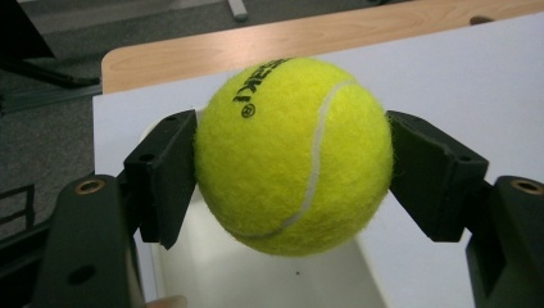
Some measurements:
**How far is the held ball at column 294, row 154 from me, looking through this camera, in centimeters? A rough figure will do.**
8 centimeters.

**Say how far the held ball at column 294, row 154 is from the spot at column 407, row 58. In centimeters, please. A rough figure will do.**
33 centimeters.

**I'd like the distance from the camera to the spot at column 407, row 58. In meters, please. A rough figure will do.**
0.34 meters.

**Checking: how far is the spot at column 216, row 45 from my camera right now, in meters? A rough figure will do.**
0.37 meters.

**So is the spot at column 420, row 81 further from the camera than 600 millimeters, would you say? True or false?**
False.

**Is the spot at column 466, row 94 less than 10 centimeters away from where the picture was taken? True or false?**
False.

